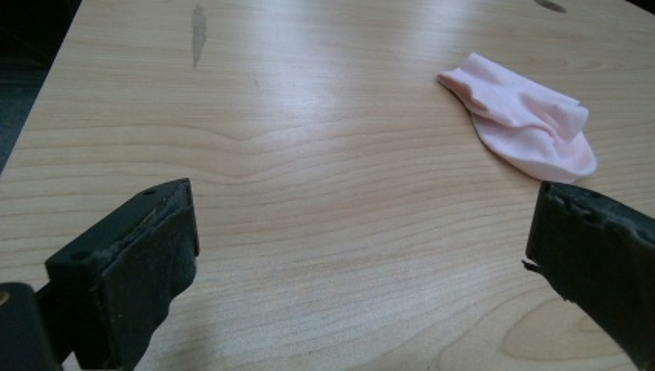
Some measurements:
Of the spot at (240,74) and the spot at (402,319), nearest the camera position is the spot at (402,319).
In this image, the depth of the spot at (543,215) is roughly 3.2 inches.
The straight-line distance between the spot at (91,159) and the spot at (240,74) is 3.8 inches.
The spot at (346,229) is at a depth of 5.6 inches.
Of the two, the spot at (172,14) and the spot at (91,159), the farther is the spot at (172,14).
The distance between the lens and the spot at (433,118) is 8.4 inches.
The estimated distance from the spot at (402,319) to the spot at (346,229) is 1.6 inches.
